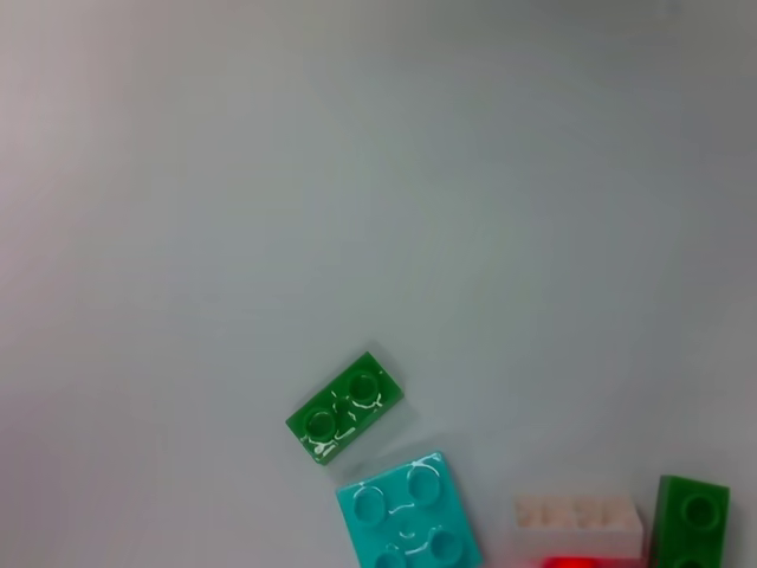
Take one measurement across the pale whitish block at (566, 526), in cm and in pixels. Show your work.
Real size ≈ 3.2 cm
Edge pixels: (516, 526), (641, 526)
Size in the image = 641 - 516 = 125 px
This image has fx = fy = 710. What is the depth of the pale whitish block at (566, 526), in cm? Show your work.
Distance from the camera = focal length · real size / size in the image = 710 · 3.2 / 125 = 18.2 cm
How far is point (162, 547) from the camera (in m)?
0.20
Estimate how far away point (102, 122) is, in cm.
24.4
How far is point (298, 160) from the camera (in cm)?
23.3
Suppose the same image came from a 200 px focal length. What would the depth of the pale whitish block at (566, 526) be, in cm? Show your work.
Distance from the camera = focal length · real size / size in the image = 200 · 3.2 / 125 = 5.1 cm
